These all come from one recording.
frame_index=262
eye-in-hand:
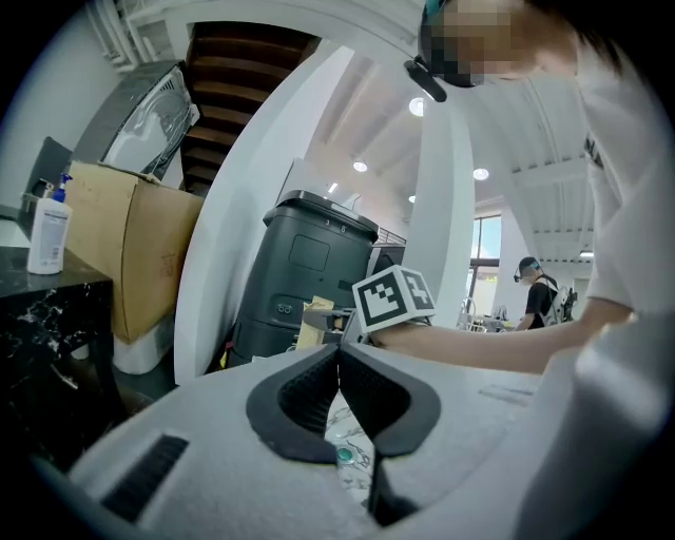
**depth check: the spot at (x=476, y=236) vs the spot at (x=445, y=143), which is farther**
the spot at (x=476, y=236)

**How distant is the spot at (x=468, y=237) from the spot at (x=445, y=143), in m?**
~0.52 meters

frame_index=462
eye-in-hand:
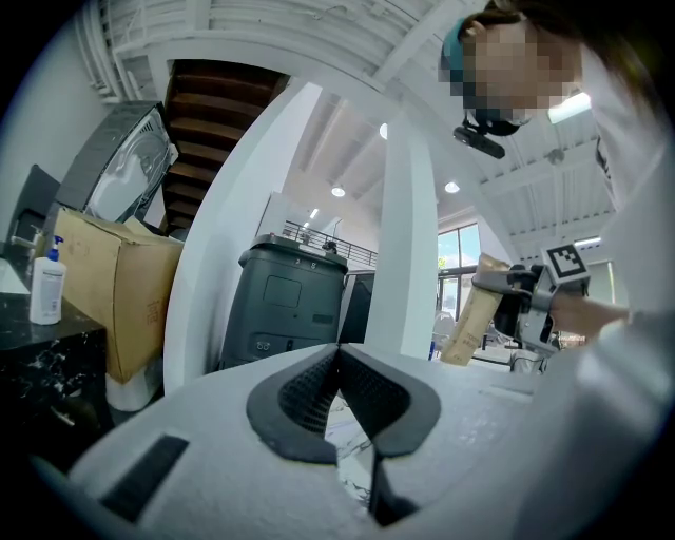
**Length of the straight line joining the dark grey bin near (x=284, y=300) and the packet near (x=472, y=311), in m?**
~0.67 meters

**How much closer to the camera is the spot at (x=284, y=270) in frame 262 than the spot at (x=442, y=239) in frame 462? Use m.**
5.33 meters

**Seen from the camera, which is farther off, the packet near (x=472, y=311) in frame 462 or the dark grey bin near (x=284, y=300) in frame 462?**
the dark grey bin

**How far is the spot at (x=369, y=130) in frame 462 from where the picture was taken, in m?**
~3.99 meters

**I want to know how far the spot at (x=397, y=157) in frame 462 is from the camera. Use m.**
~0.89 meters

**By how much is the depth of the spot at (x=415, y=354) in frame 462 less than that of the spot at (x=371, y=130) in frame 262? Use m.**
3.75 meters

